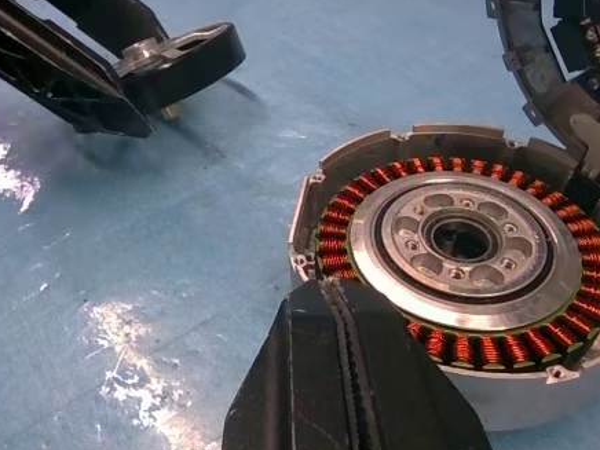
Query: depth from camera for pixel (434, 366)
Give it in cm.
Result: That's 7.5 cm.
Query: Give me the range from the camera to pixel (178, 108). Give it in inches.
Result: Looks like 10.1 in.
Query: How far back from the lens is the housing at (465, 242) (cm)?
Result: About 15.6 cm.
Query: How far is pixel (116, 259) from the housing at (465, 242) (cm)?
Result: Roughly 11.7 cm.
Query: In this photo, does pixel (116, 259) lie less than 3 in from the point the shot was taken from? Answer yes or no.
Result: No
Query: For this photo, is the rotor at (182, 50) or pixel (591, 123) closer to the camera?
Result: Pixel (591, 123), by the look of it.
